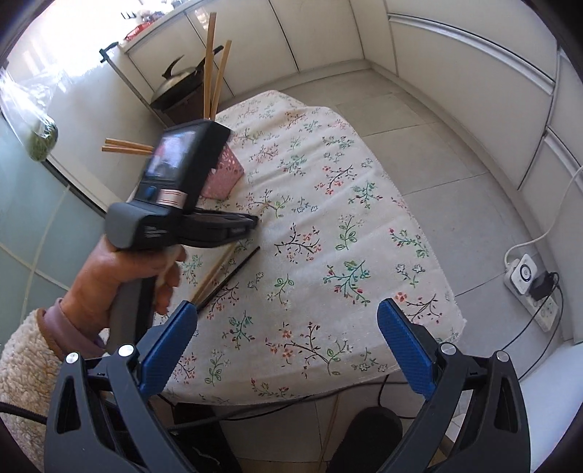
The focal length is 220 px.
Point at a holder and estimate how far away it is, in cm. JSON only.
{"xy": [224, 178], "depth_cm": 33.4}
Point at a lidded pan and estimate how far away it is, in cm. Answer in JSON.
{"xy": [179, 78], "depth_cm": 73.1}
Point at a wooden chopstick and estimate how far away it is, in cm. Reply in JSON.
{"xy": [215, 271], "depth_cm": 28.2}
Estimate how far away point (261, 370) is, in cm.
19.8
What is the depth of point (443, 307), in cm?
16.9
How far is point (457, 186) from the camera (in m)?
0.487
